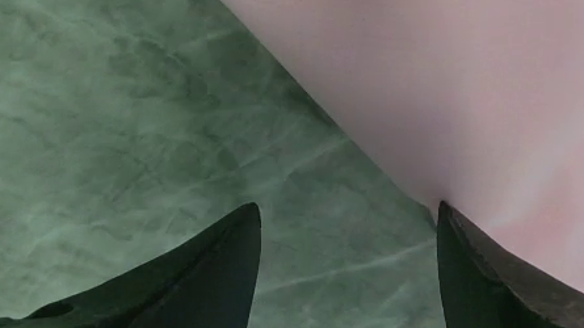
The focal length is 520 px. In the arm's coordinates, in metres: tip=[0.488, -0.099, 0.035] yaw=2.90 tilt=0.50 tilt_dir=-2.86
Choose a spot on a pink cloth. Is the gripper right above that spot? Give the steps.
Pink cloth: pixel (530, 22)
Spot straight below the gripper: (324, 181)
Error right in the picture ≈ 0.056 m
Error up in the picture ≈ 0.049 m
Picture right, in the arm's axes = (cos(yaw), sin(yaw)) = (cos(2.90), sin(2.90)) = (-0.971, 0.239)
Picture up, in the arm's axes = (-sin(yaw), cos(yaw)) = (-0.239, -0.971)
Move = error right × picture right + error up × picture up = 0.056 × (-0.971, 0.239) + 0.049 × (-0.239, -0.971) = (-0.066, -0.034) m
Goal = tip + move = (0.488, -0.099) + (-0.066, -0.034) = (0.422, -0.133) m
Length of the move = √((-0.066)² + (-0.034)²) = 0.074 m
Lined up (within 0.02 m)? 0.074 ≥ 0.02, so no
